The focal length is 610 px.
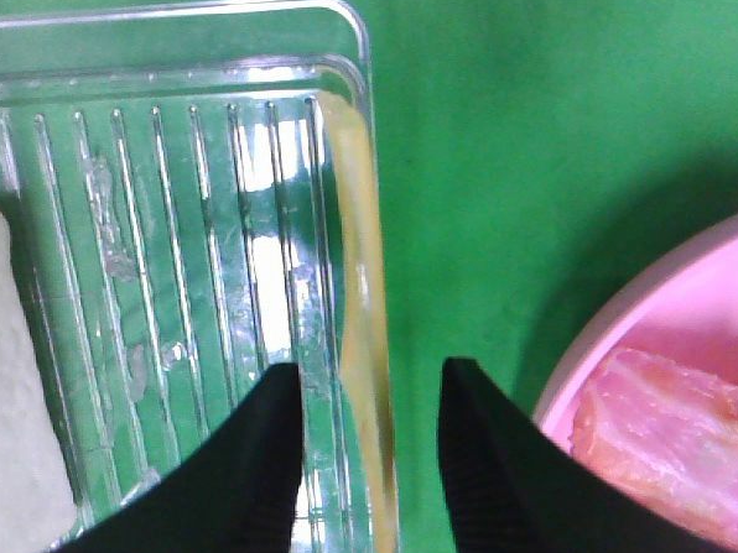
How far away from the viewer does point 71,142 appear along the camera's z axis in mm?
174

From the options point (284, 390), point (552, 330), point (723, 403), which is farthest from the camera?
point (552, 330)

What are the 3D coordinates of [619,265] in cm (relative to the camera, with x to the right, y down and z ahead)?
(7.6, -0.3, 18.6)

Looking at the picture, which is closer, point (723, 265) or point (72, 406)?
point (723, 265)

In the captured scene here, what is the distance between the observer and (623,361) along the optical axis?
17.9 centimetres

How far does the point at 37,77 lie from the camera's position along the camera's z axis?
0.168 metres

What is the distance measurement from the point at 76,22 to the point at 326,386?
12.8 cm

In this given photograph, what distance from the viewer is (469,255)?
0.185 meters

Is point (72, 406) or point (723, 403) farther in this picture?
point (72, 406)

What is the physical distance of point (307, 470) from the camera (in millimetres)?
209

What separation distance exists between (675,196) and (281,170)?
0.377 ft

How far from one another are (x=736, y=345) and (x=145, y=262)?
0.180 metres

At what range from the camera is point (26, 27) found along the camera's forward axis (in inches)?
6.46

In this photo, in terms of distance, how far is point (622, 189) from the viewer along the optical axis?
17.8 centimetres

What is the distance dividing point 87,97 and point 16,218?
43 mm

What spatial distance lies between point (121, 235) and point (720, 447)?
0.589ft

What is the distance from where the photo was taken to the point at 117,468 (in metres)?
0.208

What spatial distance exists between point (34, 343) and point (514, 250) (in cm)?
15.2

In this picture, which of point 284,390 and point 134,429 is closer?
point 284,390

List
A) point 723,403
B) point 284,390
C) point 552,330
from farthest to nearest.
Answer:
point 552,330 > point 723,403 > point 284,390

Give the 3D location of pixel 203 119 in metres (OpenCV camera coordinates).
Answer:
(-0.047, -0.045, 0.171)

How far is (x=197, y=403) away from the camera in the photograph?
0.659ft

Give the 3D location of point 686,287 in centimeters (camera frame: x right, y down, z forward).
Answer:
(9.1, 0.3, 17.8)
